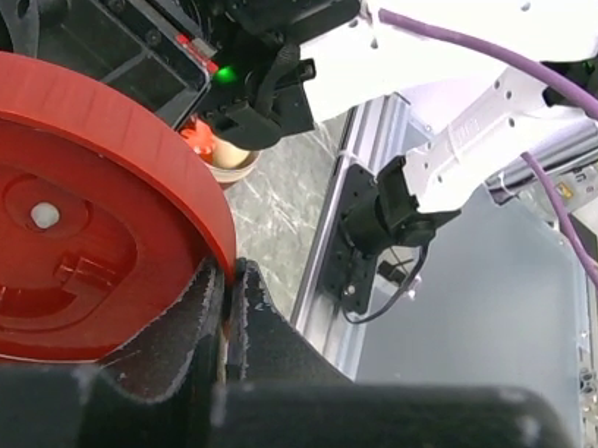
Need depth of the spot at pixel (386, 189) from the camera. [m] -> 0.625 meters, roughly.
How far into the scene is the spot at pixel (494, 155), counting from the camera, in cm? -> The spot at pixel (494, 155) sits about 50.3 centimeters away.
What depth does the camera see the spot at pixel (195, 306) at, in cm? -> Estimated at 10.5 centimeters.
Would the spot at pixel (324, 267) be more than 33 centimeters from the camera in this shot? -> Yes
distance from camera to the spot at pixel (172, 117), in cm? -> The depth is 21.1 centimeters.
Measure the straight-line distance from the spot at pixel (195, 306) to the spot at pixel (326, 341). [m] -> The distance is about 0.538 meters.
